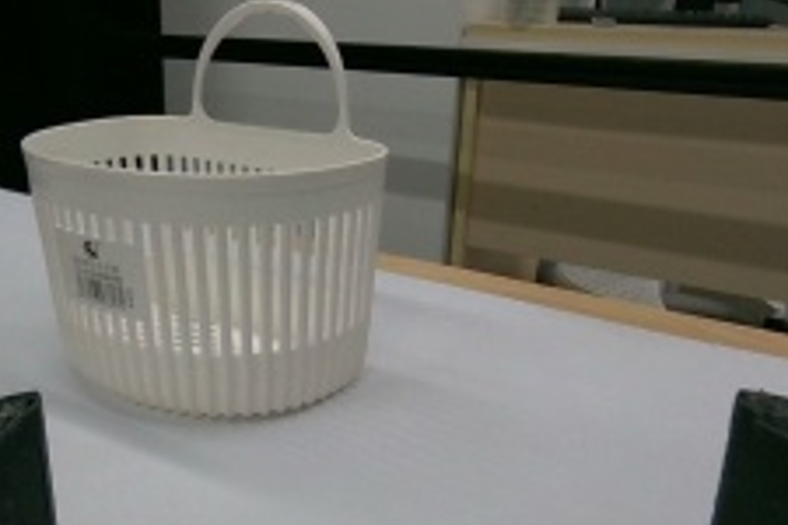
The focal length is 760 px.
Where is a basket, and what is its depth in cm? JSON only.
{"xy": [208, 218], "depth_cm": 26.8}
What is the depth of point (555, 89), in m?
1.35
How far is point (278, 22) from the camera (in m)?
1.57
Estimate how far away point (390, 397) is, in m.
0.33
